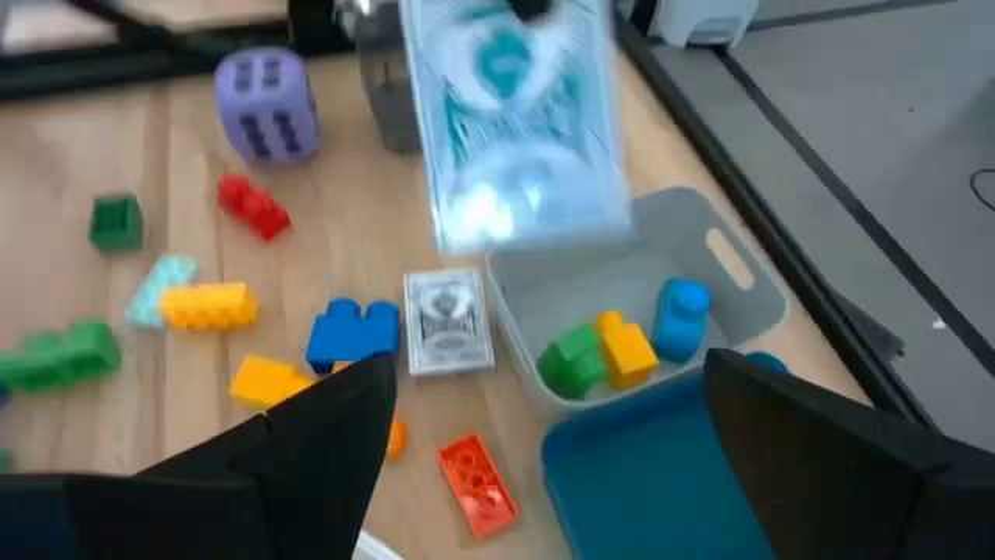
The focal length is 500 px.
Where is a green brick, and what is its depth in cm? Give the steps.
Pixel: (574, 358)
Endpoints: (561, 335), (588, 391)
Span in pixels = sqrt((588 - 561)^2 + (391 - 335)^2) = 62 px
True span: about 4.4 cm
Distance from the camera = focal length * true span / span in pixels = 500 * 4.4 / 62 = 35.5 cm
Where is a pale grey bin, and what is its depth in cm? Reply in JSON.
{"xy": [653, 296], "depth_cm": 44.7}
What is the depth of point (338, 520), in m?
0.078
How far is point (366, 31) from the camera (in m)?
0.569
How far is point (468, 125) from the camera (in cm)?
16.2
